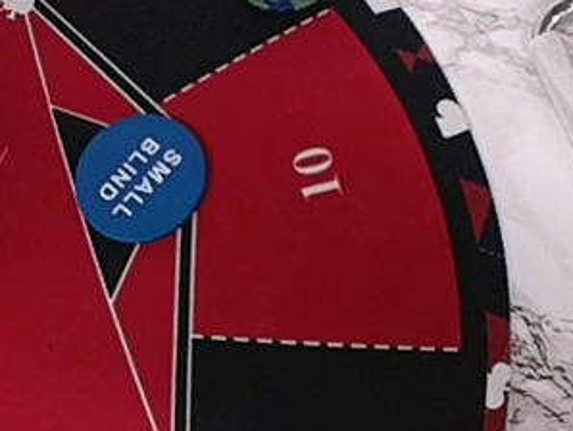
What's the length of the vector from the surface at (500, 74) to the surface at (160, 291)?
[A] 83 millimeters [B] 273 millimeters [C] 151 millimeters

C

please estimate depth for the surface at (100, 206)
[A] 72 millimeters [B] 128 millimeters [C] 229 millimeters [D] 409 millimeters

C

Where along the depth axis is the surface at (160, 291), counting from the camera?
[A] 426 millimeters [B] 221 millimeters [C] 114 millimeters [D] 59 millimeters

B

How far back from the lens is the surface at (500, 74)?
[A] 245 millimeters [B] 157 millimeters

A

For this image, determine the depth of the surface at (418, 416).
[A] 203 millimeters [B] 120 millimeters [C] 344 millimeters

A

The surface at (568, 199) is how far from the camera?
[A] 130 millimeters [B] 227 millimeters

B

